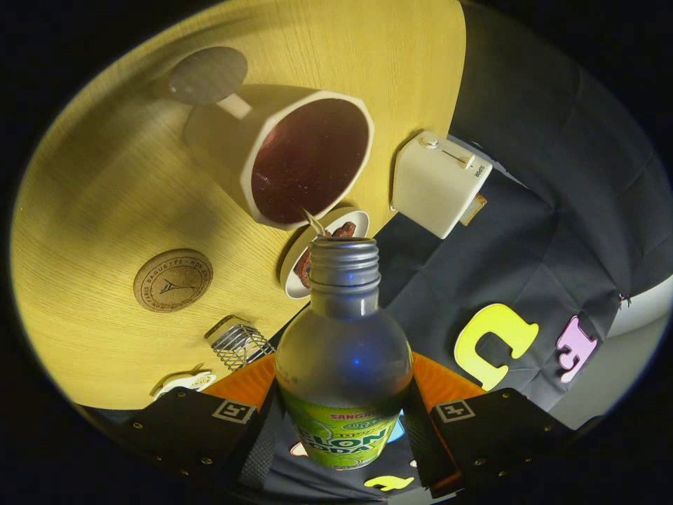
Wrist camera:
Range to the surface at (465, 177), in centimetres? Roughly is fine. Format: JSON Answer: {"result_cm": 33}
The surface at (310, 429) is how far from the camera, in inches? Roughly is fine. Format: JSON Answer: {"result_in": 3}
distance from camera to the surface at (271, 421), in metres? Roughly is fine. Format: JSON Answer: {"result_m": 0.07}
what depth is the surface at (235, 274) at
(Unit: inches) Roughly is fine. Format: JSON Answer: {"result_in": 10}
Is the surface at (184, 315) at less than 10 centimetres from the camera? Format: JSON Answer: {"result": false}
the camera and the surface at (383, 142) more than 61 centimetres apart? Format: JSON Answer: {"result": false}
